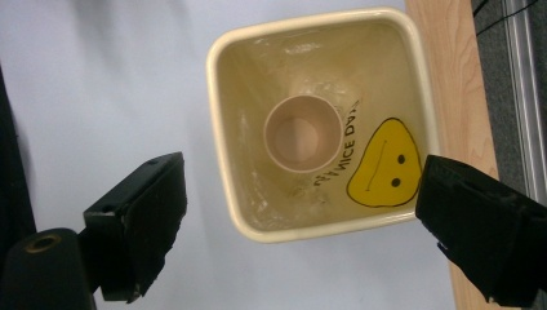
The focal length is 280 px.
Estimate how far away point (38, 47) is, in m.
0.337
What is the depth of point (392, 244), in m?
0.358
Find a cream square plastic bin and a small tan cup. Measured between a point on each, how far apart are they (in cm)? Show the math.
Cream square plastic bin: pixel (310, 39), depth: about 22.3 cm
Small tan cup: pixel (303, 133), depth: about 33.9 cm
Difference across the image: about 6.7 cm
Depth difference = 33.9 - 22.3 = 11.6 cm
Distance = sqrt(difference across the image^2 + depth difference^2) = sqrt(6.7^2 + 11.6^2) = 13.4 cm
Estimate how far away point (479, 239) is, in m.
0.069
